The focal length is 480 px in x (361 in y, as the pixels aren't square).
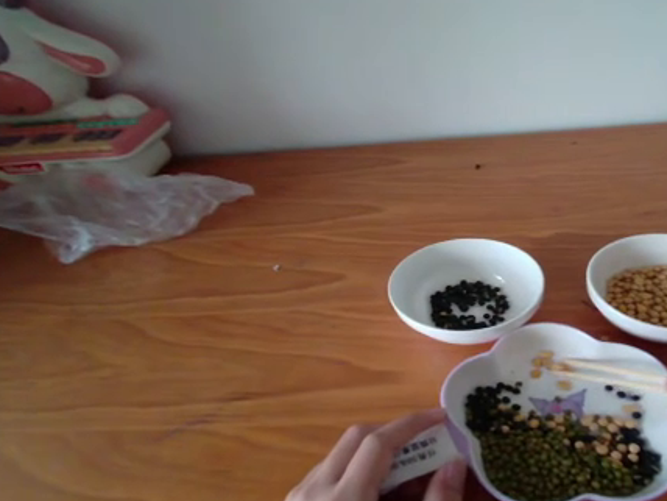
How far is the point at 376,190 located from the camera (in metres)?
0.56

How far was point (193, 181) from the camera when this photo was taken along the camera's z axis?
0.62 meters

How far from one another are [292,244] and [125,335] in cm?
17.8

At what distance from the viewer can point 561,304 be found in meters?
0.38

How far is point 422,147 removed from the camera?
24.94 inches

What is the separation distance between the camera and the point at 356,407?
355 millimetres

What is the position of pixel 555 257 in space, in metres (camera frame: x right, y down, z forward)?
(0.205, 0.008, 0.419)

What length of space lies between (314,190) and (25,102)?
0.36 metres

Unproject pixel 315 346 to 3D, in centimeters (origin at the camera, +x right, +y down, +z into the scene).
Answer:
(-1.1, 10.2, 40.4)

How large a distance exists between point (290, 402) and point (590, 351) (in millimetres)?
221

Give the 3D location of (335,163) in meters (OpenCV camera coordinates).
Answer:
(0.006, -0.150, 0.641)

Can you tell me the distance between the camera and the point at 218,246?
0.56 meters

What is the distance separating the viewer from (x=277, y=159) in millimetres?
689

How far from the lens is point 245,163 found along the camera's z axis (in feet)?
2.30

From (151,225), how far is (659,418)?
1.783 ft

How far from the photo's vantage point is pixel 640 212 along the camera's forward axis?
0.44 m
